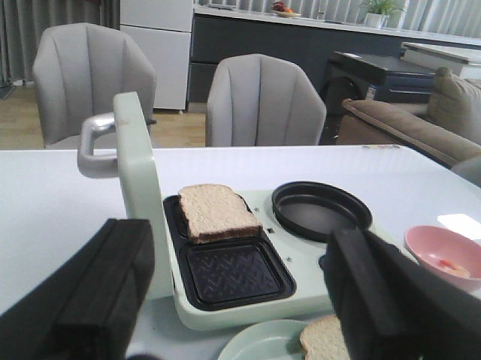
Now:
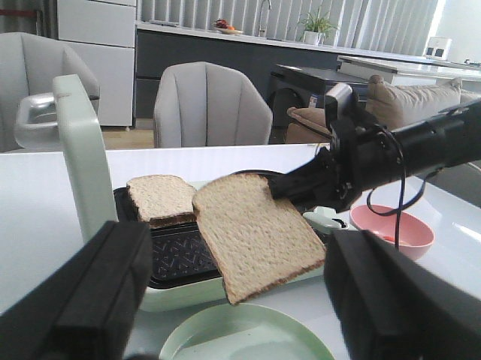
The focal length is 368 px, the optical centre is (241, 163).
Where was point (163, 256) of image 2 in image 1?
[210, 274]
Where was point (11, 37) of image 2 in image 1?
[78, 28]
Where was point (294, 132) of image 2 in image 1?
[349, 124]
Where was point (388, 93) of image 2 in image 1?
[456, 87]
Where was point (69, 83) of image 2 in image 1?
[129, 106]
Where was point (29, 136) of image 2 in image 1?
[90, 167]
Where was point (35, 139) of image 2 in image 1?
[96, 170]
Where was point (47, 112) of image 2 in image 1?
[108, 133]
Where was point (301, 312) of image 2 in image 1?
hidden
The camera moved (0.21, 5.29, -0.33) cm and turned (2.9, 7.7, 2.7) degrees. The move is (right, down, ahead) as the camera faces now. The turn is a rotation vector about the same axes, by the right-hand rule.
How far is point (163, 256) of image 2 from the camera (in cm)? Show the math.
In image 1: (210, 274)
Lens distortion: small
Without the rotation = (210, 274) rotated by (-2.9, -7.7, -2.7) degrees = (164, 300)
Disparity in y = 300 − 256 = 44 px
Pixels from centre = 300 − 163 = 137 px
Depth = (focal length × move down − pixels from centre × move ahead) / disparity = (368 × 5.29 − 137 × (-0.33)) / 44 = (1946.72 − (-45.21)) / 44 = 1991.93 / 44 = 45.3 cm
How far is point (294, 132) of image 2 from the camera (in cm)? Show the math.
In image 1: (349, 124)
Lens distortion: small
Without the rotation = (349, 124) rotated by (-2.9, -7.7, -2.7) degrees = (295, 140)
Disparity in y = 140 − 132 = 8 px, too small to triangulate
Estimated depth ≈ 205.3 cm
